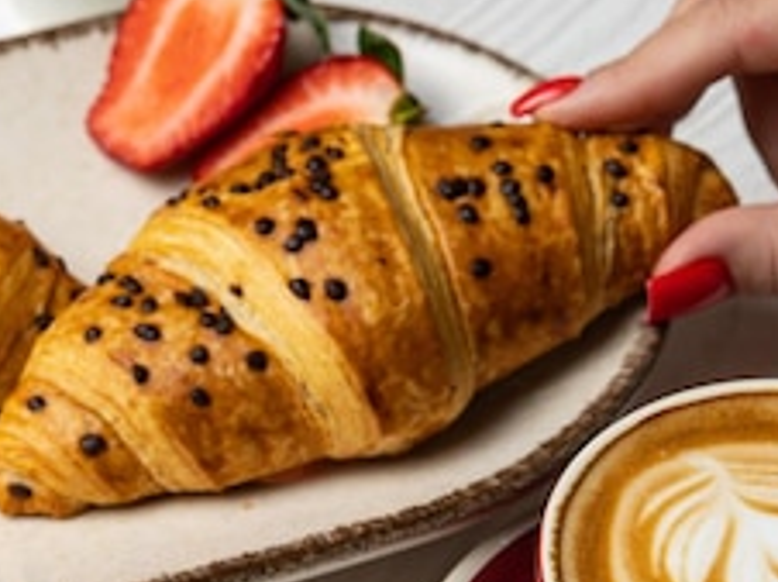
Question: How much distance lies between the strawberry half at pixel [321, 101] and the croissant at pixel [335, 304], point to point, in centimetres? Use a full sentence.
Answer: Measured in 3D, the distance from the strawberry half at pixel [321, 101] to the croissant at pixel [335, 304] is 9 cm.

Question: From this vantage point, how far off is the croissant at pixel [335, 304], in centimetres? Use a full sentence.
Answer: The range from the camera to the croissant at pixel [335, 304] is 66 cm.

Question: Need depth of the strawberry half at pixel [321, 101] from the camera. Report lengths in centimetres. Use a full sentence.
Answer: From the lens, the strawberry half at pixel [321, 101] is about 74 cm away.

